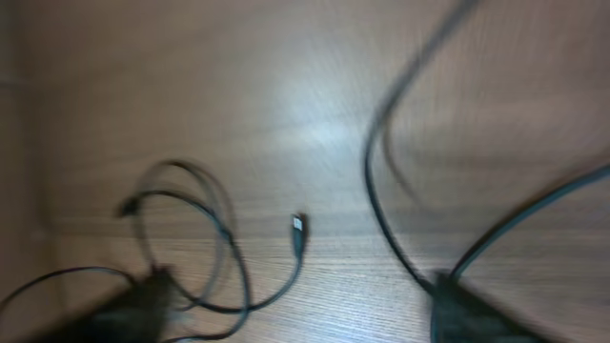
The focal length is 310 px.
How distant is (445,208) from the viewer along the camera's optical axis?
0.171 meters

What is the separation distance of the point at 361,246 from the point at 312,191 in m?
0.047

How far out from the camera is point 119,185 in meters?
0.294

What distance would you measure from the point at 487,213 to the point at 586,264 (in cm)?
4.8

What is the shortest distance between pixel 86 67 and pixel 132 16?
0.079 metres

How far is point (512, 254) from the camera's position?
0.161 meters

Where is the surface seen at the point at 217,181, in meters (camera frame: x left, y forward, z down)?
(0.068, 0.240, 0.007)

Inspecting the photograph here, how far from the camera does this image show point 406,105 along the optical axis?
172mm

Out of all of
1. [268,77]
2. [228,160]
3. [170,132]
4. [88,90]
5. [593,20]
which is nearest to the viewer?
[593,20]

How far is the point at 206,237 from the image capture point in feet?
0.836

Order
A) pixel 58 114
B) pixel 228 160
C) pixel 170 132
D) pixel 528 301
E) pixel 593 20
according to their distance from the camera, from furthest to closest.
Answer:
pixel 58 114
pixel 170 132
pixel 228 160
pixel 528 301
pixel 593 20

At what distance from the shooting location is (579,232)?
0.482 ft

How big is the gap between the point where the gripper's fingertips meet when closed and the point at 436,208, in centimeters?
10.9

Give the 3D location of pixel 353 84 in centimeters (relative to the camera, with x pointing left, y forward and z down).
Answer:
(-2.8, 18.4, -5.2)

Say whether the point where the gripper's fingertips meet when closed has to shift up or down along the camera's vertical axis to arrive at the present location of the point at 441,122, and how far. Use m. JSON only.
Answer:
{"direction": "up", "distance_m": 0.061}

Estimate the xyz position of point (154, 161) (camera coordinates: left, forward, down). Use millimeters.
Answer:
(131, 268, -9)

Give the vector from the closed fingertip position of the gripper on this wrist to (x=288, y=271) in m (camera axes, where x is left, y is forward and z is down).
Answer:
(0.012, 0.129, 0.038)

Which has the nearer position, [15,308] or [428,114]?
[428,114]

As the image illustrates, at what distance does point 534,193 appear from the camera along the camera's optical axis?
153 millimetres

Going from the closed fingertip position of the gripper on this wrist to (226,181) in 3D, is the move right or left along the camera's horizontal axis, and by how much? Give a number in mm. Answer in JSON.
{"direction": "left", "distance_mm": 60}

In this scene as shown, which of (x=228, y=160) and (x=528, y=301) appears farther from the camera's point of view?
(x=228, y=160)

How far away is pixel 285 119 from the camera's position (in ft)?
0.679

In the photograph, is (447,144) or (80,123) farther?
(80,123)

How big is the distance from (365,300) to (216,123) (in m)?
0.163

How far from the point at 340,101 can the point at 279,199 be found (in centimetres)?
8.0

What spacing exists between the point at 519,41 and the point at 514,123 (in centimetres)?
3.9

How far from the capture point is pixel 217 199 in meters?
0.243
